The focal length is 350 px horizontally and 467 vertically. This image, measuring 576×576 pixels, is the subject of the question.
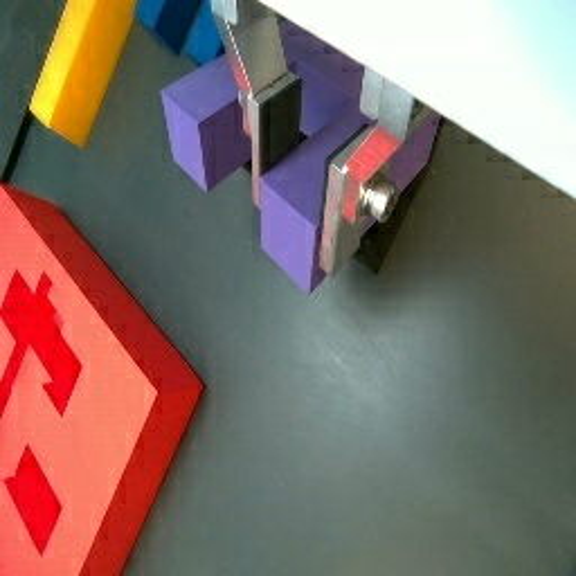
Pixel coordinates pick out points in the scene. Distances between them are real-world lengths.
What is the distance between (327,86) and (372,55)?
12.6 cm

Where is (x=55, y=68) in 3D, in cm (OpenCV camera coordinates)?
(-20.7, -15.2, 31.9)

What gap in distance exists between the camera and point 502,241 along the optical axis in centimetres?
19.9

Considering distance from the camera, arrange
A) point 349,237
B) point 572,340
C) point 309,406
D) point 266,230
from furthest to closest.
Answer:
point 309,406 > point 572,340 > point 266,230 > point 349,237

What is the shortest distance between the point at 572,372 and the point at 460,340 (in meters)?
0.05

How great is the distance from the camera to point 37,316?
31.9 cm

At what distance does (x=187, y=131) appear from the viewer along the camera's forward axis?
0.18 meters

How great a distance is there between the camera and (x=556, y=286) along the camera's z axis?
0.614 ft

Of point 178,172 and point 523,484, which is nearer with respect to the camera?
point 523,484

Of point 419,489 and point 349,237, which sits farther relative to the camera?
point 419,489

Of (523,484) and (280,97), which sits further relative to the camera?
(523,484)

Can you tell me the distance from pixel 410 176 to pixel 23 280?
12.33 inches

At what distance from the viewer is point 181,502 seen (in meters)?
0.27

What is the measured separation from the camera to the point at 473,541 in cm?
19.1

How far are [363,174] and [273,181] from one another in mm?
47

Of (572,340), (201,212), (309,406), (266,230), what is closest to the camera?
(266,230)

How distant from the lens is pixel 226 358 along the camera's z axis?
0.26 m

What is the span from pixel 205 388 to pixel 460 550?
0.595 ft

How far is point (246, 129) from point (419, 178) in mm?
116

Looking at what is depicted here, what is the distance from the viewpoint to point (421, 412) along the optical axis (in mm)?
208

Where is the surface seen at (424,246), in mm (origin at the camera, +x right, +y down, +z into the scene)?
(88, -20, 215)

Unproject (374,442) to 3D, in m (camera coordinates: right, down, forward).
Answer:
(0.058, 0.070, 0.217)

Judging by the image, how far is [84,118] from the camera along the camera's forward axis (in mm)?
339
